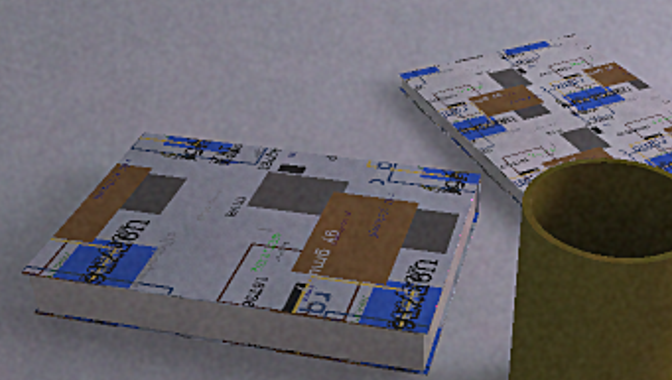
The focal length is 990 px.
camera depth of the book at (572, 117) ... 614 millimetres
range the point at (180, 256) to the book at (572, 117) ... 268 millimetres
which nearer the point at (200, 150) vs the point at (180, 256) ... the point at (180, 256)
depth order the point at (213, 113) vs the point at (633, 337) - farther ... the point at (213, 113)
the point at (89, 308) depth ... 487 millimetres
